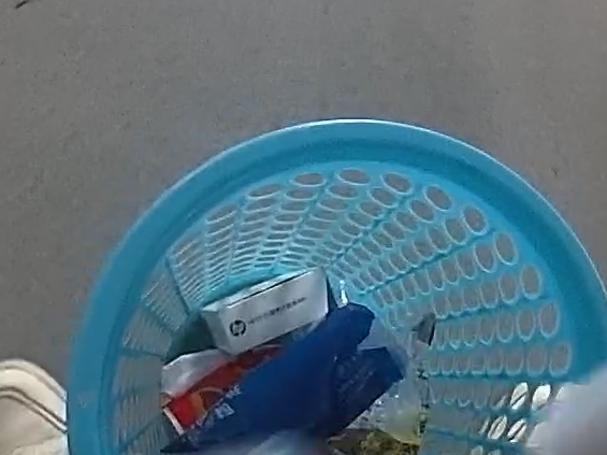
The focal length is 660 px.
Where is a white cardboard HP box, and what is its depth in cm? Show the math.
Location: (254, 315)
Endpoints: (209, 334), (326, 287)
Span in pixels = √((326 − 209)² + (334 − 287)²) = 126 px
True span ≈ 8.2 cm
Distance = focal length × true span / span in pixels = 660 × 8.2 / 126 = 43.0 cm
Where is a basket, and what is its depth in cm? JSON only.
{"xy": [415, 223], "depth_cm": 38.3}
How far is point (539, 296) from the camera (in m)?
0.34
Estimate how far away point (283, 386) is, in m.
0.37
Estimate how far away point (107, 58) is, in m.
0.51
